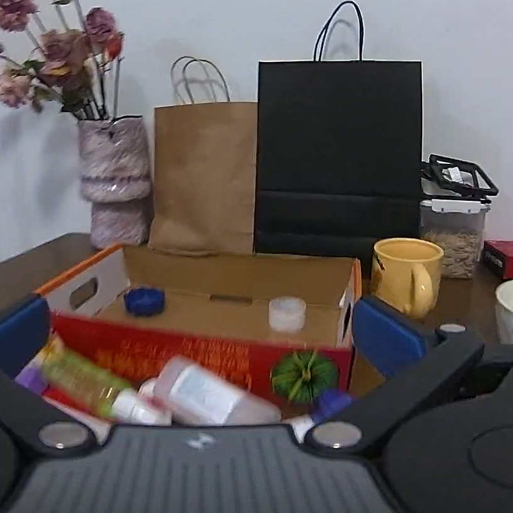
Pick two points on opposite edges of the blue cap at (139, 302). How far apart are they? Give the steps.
Actual span ≈ 5.4 cm
Edge pixels: (123, 302), (166, 302)
Apparent span = 166 - 123 = 43 px
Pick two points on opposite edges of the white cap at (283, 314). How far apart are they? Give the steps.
Actual span ≈ 4.5 cm
Edge pixels: (268, 314), (306, 316)
Apparent span = √((306 - 268)² + (316 - 314)²) = 38 px
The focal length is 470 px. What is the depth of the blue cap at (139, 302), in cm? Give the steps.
Distance = focal length × actual span / apparent span = 470 × 5.4 / 43 = 59.0 cm
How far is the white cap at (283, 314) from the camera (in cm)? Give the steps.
Distance = focal length × actual span / apparent span = 470 × 4.5 / 38 = 55.7 cm
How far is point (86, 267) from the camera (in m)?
0.562
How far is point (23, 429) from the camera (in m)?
0.056
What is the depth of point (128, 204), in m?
0.834
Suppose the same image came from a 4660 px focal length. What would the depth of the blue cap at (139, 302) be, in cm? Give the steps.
Distance = focal length × actual span / apparent span = 4660 × 5.4 / 43 = 585.2 cm
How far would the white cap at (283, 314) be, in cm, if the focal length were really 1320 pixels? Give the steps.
Distance = focal length × actual span / apparent span = 1320 × 4.5 / 38 = 156.3 cm
